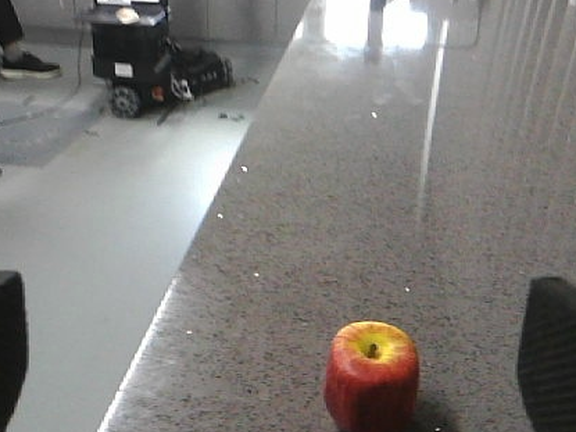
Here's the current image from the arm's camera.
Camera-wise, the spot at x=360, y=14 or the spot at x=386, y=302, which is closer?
spot at x=386, y=302
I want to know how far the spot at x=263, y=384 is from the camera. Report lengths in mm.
532
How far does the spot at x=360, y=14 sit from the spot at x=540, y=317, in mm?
1569
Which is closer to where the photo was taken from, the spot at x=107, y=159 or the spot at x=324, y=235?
spot at x=324, y=235
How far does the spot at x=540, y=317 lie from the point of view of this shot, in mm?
118
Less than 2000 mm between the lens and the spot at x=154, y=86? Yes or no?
No.
